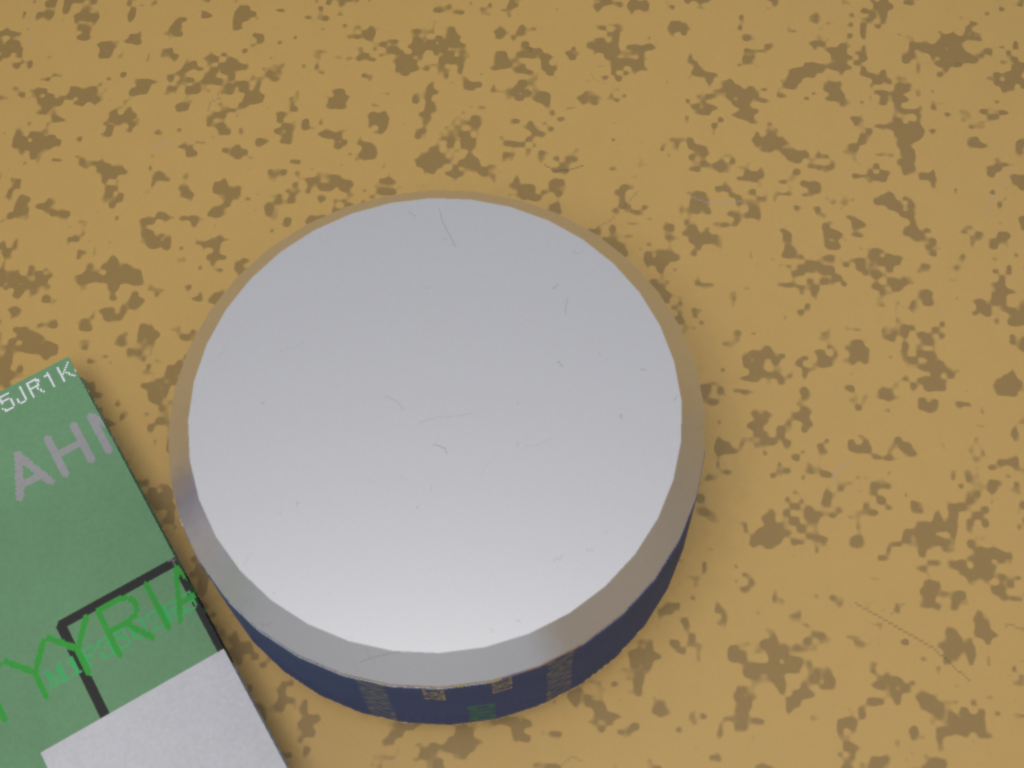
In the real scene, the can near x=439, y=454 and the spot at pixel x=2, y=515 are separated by 3.1 in, point to point.
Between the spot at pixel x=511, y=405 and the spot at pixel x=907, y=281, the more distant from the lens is the spot at pixel x=907, y=281.
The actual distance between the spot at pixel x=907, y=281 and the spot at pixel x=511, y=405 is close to 3.6 in.
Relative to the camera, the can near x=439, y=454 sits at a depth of 9.4 in.
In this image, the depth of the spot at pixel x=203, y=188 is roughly 11.8 in.
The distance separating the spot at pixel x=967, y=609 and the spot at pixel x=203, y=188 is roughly 6.3 in.
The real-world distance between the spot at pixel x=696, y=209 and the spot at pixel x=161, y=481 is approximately 4.4 in.
